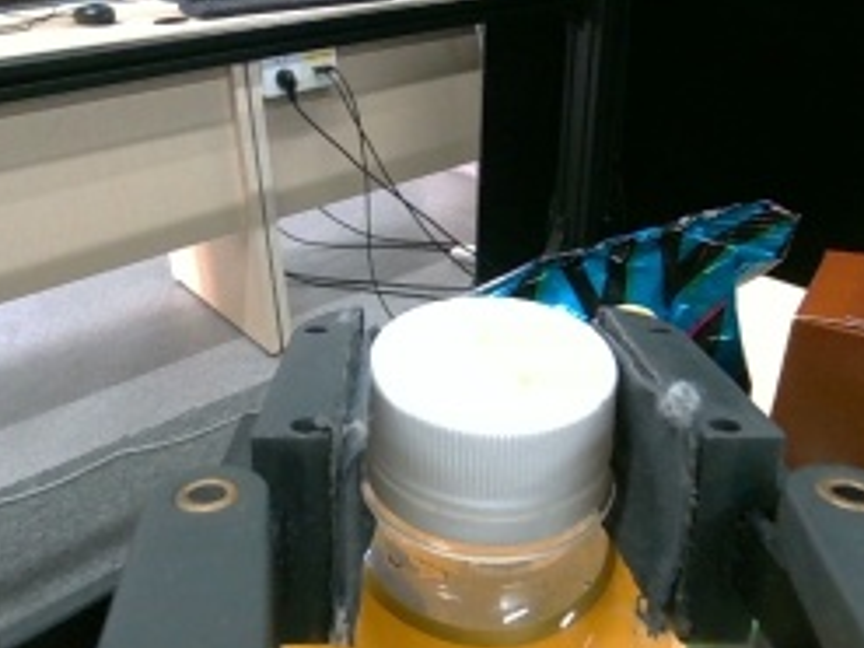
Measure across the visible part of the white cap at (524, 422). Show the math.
Actual size ≈ 2.5 cm
Endpoints: (373, 417), (611, 425)
Size in the image = √((611 − 373)² + (425 − 417)²) = 238 px
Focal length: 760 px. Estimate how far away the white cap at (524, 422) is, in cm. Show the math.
Distance from the camera = focal length × actual size ÷ size in the image = 760 × 2.5 ÷ 238 = 8.0 cm
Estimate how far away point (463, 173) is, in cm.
194.6
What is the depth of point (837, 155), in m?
1.166
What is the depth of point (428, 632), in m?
0.083
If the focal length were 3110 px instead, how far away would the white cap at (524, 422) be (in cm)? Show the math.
Distance from the camera = focal length × actual size ÷ size in the image = 3110 × 2.5 ÷ 238 = 32.7 cm
